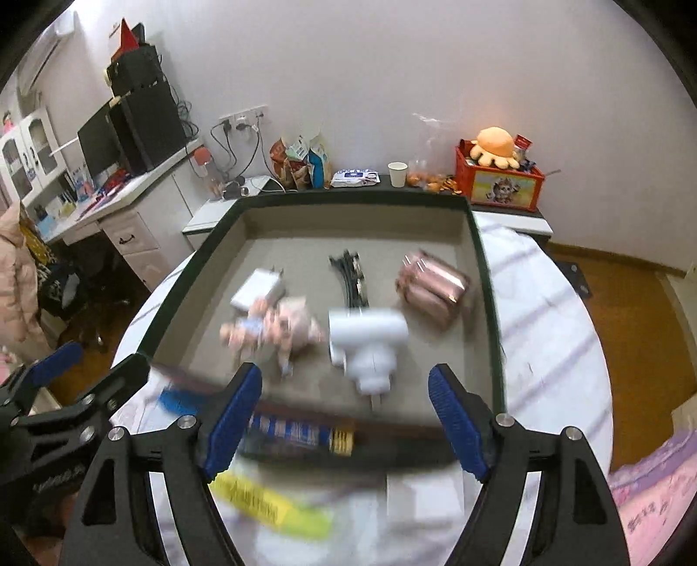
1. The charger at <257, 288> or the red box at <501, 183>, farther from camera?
red box
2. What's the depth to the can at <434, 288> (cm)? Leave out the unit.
20.5
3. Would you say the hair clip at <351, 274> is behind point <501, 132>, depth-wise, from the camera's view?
Nope.
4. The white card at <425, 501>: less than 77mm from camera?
Nope.
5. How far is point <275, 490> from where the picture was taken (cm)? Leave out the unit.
15.6
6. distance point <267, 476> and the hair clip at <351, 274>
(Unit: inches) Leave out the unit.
7.7
